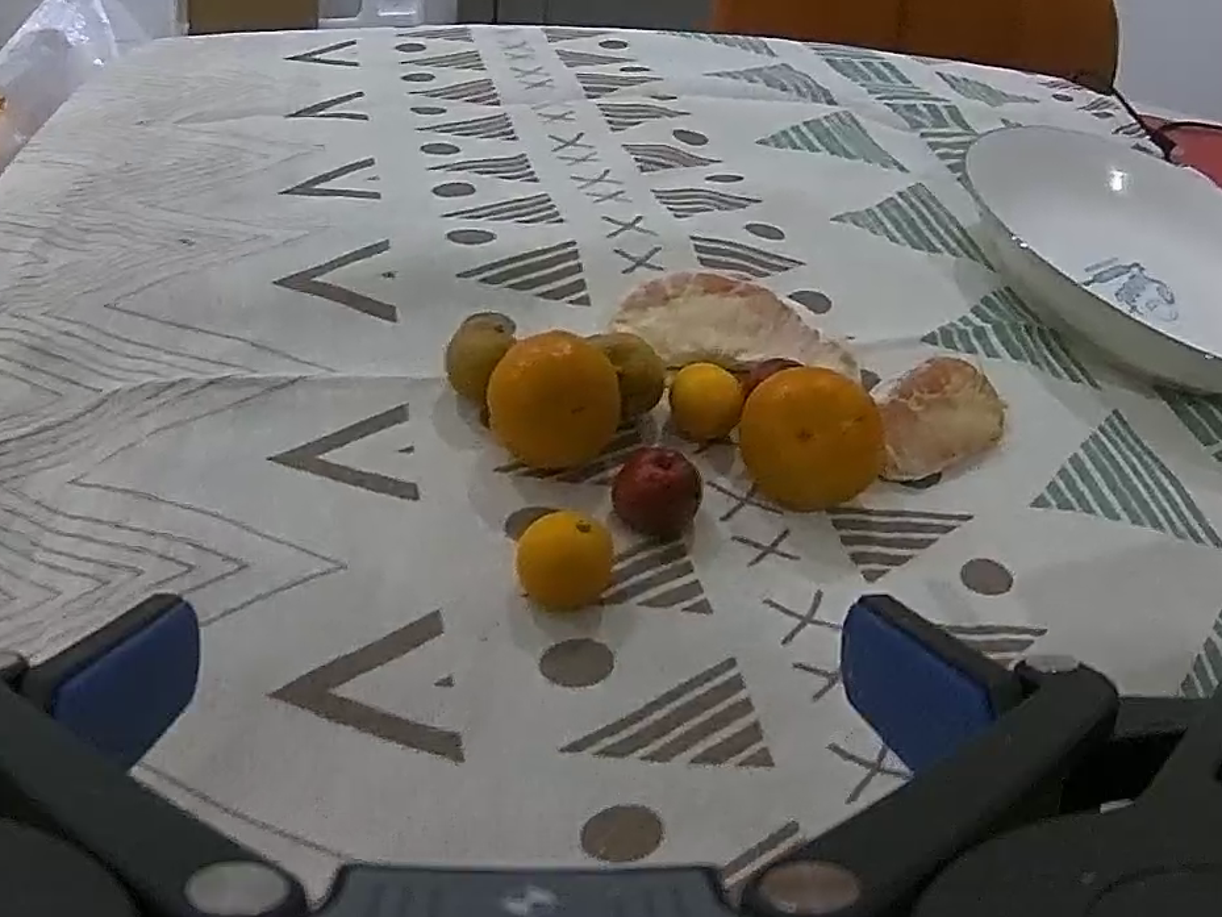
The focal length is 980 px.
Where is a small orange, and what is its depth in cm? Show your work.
Pixel: (809, 426)
Opposite edges: (738, 438), (883, 438)
Size in pixels = 883 - 738 = 145 px
Real size ~ 4.2 cm
Distance from the camera = focal length * real size / size in pixels = 980 * 4.2 / 145 = 28.4 cm
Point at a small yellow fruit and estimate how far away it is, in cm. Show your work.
Pixel: (568, 551)
Opposite edges: (514, 560), (612, 560)
Size in pixels = 612 - 514 = 98 px
Real size ~ 2.4 cm
Distance from the camera = focal length * real size / size in pixels = 980 * 2.4 / 98 = 24.0 cm
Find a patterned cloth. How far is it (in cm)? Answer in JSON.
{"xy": [166, 367], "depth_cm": 31.0}
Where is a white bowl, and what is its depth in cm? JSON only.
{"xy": [1130, 249], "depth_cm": 42.3}
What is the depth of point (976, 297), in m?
0.379
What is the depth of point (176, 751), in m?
0.202
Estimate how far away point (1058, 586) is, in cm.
25.9
